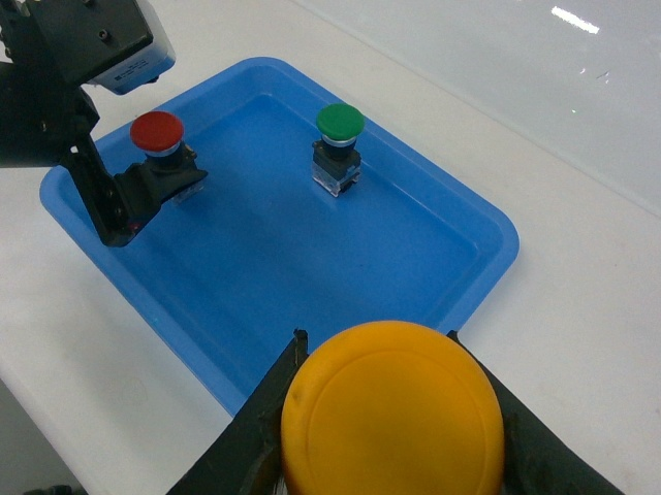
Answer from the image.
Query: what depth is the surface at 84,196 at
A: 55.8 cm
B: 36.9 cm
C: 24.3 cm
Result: C
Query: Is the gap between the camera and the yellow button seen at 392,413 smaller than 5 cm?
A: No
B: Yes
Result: A
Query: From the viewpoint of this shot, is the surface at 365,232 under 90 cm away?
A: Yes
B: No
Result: A
